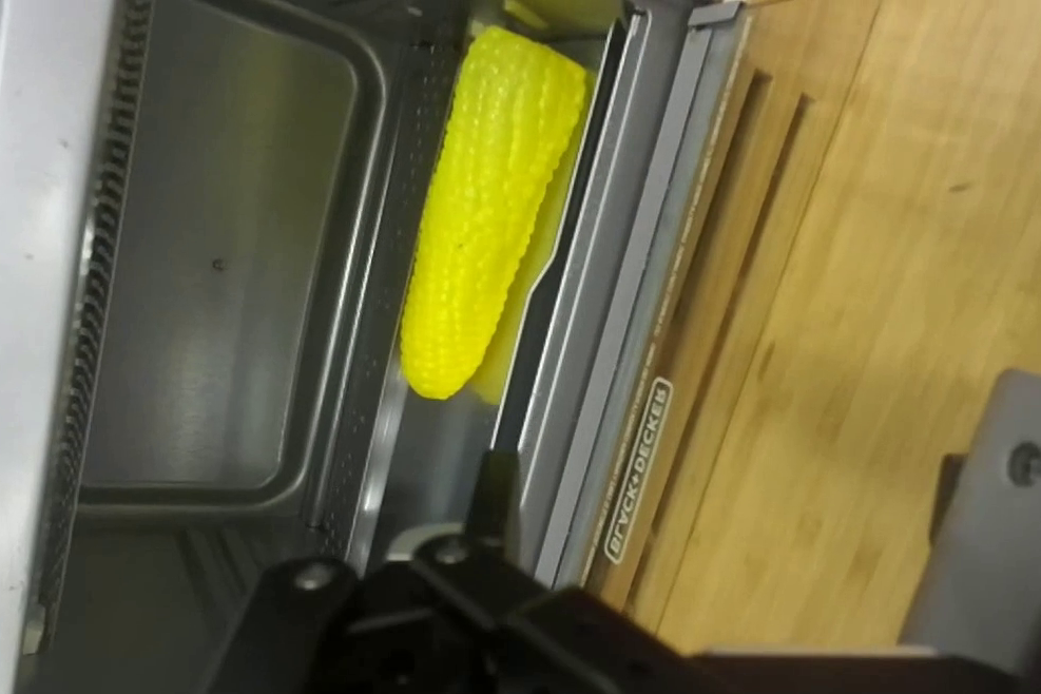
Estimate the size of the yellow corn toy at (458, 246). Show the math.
True span ≈ 15.5 cm
Opposite edges: (406, 379), (539, 45)
Span in pixels = √((539 − 406)² + (379 − 45)²) = 360 px
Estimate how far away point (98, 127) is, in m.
0.205
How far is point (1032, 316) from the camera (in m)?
0.224
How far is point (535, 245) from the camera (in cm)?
31.8
